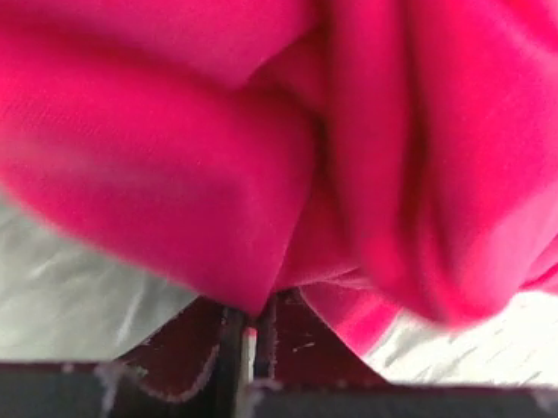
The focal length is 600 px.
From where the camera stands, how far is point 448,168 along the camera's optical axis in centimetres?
11.0

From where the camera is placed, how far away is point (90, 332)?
14.7cm

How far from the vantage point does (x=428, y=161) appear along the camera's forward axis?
0.114 meters

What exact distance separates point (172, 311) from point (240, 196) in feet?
0.175

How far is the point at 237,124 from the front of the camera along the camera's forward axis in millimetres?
114

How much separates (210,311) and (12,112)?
0.049 meters

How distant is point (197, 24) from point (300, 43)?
2.1cm

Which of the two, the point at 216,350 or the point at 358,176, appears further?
the point at 358,176

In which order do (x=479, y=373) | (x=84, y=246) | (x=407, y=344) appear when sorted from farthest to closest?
(x=479, y=373) > (x=407, y=344) > (x=84, y=246)

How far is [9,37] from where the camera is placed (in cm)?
10.1

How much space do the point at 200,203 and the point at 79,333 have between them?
55mm

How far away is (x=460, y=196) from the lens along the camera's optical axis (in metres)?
0.111

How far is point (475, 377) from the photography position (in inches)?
9.06

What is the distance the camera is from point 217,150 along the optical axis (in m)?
0.112

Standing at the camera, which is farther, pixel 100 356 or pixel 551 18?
pixel 100 356

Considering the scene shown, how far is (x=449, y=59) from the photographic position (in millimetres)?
103

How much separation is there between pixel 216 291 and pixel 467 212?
0.166 ft

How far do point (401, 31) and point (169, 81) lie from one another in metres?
0.044

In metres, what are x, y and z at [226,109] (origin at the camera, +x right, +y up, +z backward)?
(-0.010, 0.019, -0.114)

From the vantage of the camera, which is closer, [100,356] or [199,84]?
[199,84]

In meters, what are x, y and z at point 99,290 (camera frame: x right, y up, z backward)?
(-0.043, -0.020, -0.144)

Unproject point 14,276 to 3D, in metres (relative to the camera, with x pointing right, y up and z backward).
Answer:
(-0.059, -0.015, -0.134)

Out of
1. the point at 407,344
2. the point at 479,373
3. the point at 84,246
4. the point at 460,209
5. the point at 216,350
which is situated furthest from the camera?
the point at 479,373
